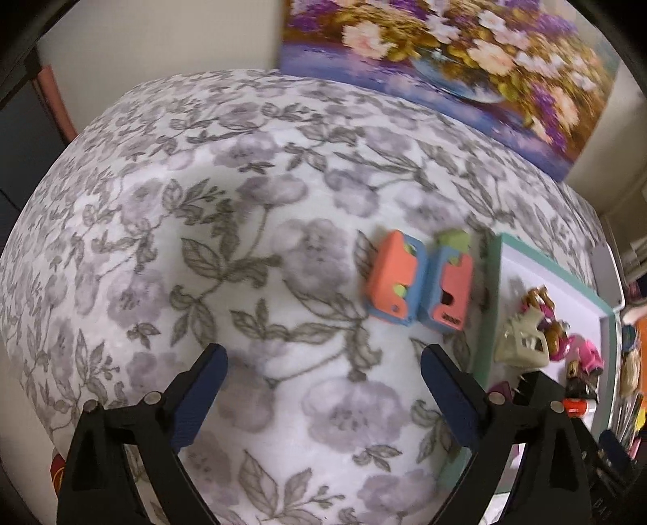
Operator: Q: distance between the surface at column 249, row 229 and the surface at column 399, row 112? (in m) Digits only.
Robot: 0.292
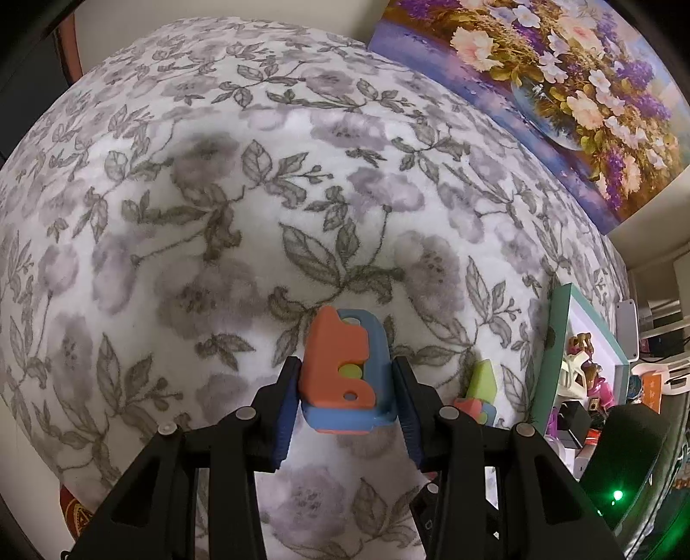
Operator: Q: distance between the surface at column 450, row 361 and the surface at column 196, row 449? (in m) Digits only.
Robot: 0.178
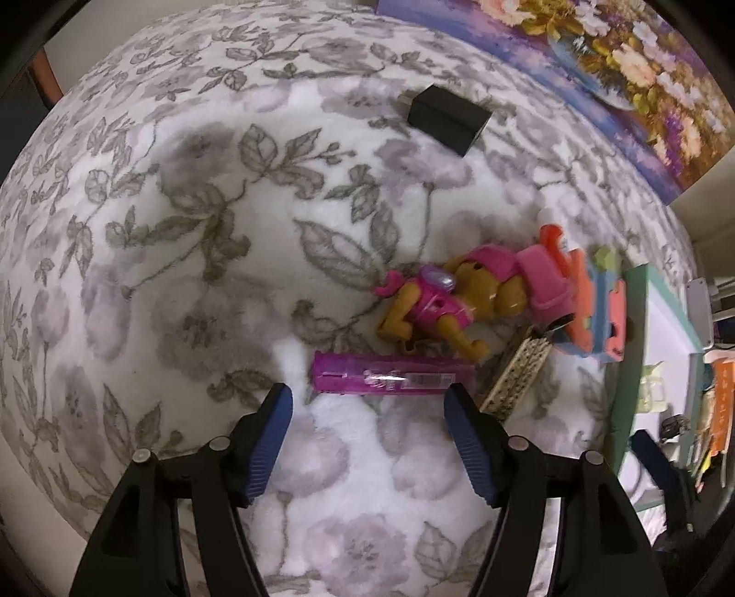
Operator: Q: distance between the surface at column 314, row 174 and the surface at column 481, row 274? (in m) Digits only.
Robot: 0.111
